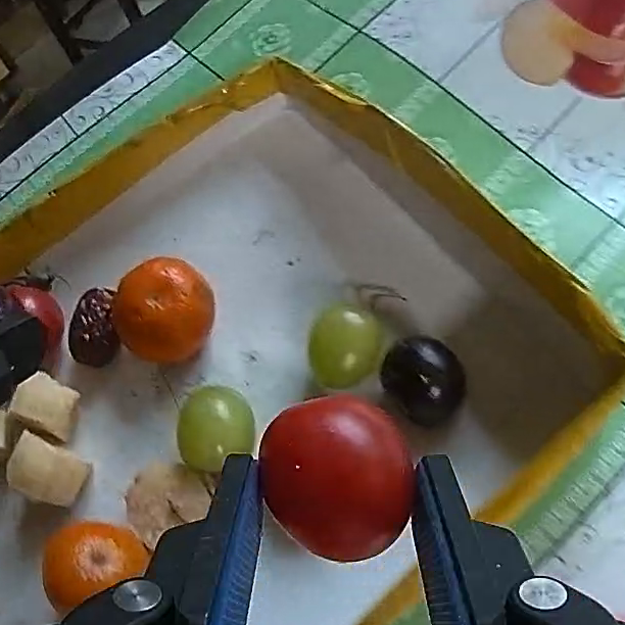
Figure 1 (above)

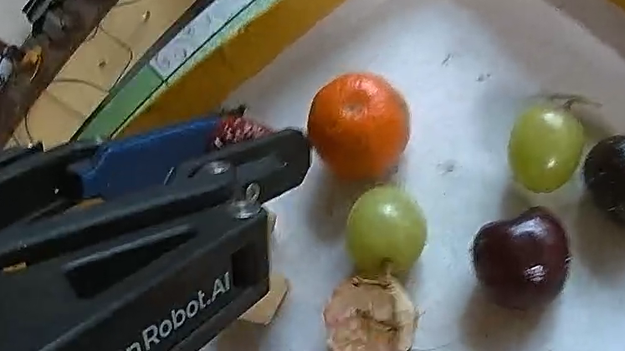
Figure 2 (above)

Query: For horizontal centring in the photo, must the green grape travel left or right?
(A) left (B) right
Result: (A)
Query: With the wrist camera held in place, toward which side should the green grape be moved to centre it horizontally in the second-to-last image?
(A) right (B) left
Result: (A)
